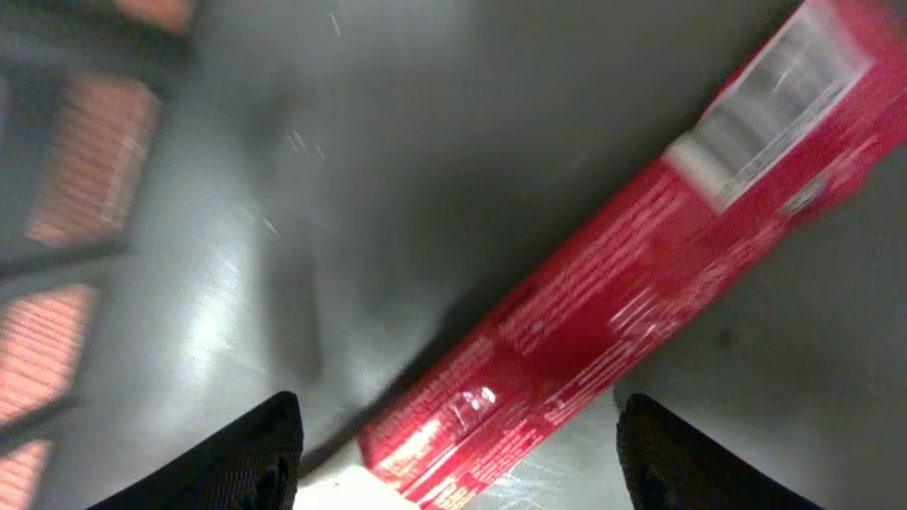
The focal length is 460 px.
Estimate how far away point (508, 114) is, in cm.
9.1
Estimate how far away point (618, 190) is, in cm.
9.2
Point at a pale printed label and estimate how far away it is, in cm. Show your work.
Position in the image: (774, 87)
Opposite edges: (741, 78), (804, 137)
Size in pixels = sqrt((804 - 741)^2 + (137 - 78)^2) = 86 px
Actual size: about 1.5 cm
Distance = focal length * actual size / size in pixels = 460 * 1.5 / 86 = 8.0 cm
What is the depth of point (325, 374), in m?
0.11
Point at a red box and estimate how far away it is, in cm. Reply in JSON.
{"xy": [610, 284], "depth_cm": 8.8}
